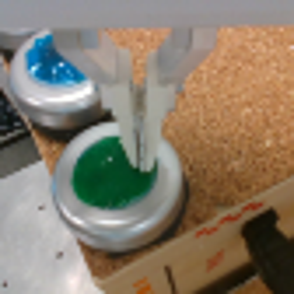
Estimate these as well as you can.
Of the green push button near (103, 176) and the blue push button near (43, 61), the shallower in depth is the green push button.
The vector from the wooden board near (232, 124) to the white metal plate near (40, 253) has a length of 0.51 m.
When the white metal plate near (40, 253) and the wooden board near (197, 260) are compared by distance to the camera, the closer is the wooden board.
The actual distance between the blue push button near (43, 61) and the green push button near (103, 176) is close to 0.08 m.
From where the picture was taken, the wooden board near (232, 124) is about 0.23 m away.
